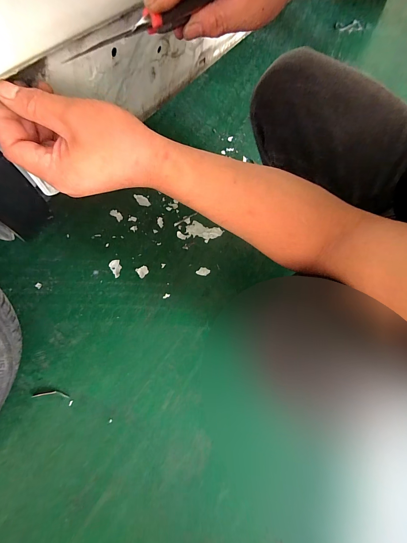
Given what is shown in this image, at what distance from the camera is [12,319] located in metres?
0.396

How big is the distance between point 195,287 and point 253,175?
434mm

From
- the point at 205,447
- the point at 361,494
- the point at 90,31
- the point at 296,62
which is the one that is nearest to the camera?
the point at 90,31

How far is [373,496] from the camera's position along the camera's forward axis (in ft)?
1.964

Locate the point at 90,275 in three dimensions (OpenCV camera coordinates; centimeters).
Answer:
(-29.8, 1.0, 64.7)

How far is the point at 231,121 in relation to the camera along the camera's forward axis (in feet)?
2.905

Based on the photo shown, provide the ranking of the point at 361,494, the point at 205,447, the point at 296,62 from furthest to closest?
the point at 361,494
the point at 205,447
the point at 296,62

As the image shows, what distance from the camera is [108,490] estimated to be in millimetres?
500

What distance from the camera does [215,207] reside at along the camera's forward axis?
25.5cm

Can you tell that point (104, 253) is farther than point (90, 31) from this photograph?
Yes

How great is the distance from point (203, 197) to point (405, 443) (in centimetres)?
87.2

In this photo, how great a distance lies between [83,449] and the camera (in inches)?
20.49

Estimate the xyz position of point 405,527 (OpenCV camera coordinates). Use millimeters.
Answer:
(452, 571, 549)

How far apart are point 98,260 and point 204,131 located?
56.6cm

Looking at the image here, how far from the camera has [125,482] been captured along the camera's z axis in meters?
0.503

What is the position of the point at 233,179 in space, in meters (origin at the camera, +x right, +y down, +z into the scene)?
(0.030, -0.092, 0.246)

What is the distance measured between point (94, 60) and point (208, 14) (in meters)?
0.128

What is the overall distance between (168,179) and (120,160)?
4.5 cm

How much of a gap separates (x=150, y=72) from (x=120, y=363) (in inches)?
22.39

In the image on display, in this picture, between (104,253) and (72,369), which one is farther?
(104,253)

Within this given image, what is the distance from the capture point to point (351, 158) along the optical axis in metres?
0.375

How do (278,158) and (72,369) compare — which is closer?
(278,158)

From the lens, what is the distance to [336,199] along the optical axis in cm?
29.4
